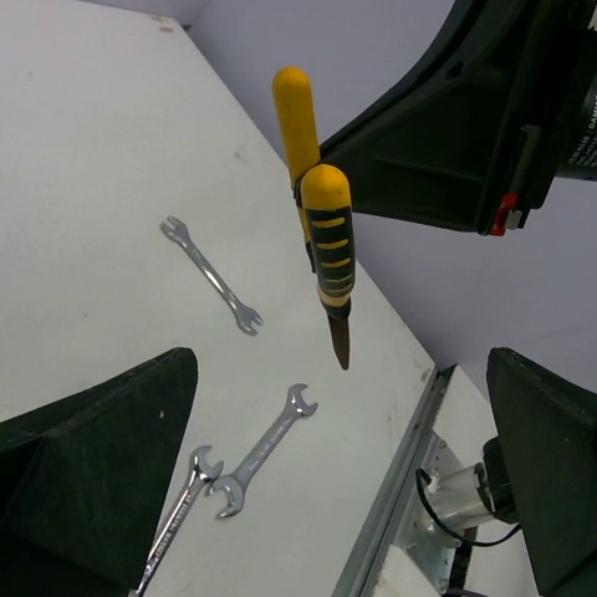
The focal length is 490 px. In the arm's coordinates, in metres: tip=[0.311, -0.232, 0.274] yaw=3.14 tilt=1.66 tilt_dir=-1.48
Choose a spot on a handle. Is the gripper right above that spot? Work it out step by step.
Handle: at (323, 185)
Where the gripper would land: (17, 575)
Offset right in the image ≈ -0.032 m (as if seen from straight overhead; perspective puts the point's pixel right of the landing spot)
Offset up in the image ≈ 0.031 m
Image right, in the arm's axes = (cos(yaw), sin(yaw)) = (cos(3.14), sin(3.14)) = (-1.000, 0.002)
Image up, in the arm's axes = (-sin(yaw), cos(yaw)) = (-0.002, -1.000)
Move = offset right × image right + offset up × image up = -0.032 × (-1.000, 0.002) + 0.031 × (-0.002, -1.000) = (0.032, -0.031) m
New position = tip + move = (0.311, -0.232) + (0.032, -0.031) = (0.343, -0.263) m
Length of the move = √(0.032² + (-0.031)²) = 0.045 m
Lined up (within 0.02 m)? 0.045 ≥ 0.02, so no
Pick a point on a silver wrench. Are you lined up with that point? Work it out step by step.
Silver wrench: at (174, 229)
Where the gripper would land: (17, 575)
Offset right in the image ≈ -0.006 m (as if seen from straight overhead; perspective puts the point's pixel right of the landing spot)
Offset up in the image ≈ 0.340 m
Image right, in the arm's axes = (cos(yaw), sin(yaw)) = (cos(3.14), sin(3.14)) = (-1.000, 0.002)
Image up, in the arm's axes = (-sin(yaw), cos(yaw)) = (-0.002, -1.000)
Move = offset right × image right + offset up × image up = -0.006 × (-1.000, 0.002) + 0.340 × (-0.002, -1.000) = (0.005, -0.340) m
New position = tip + move = (0.311, -0.232) + (0.005, -0.340) = (0.316, -0.572) m
Length of the move = √(0.005² + (-0.340)²) = 0.340 m
Lined up (within 0.02 m)? 0.340 ≥ 0.02, so no
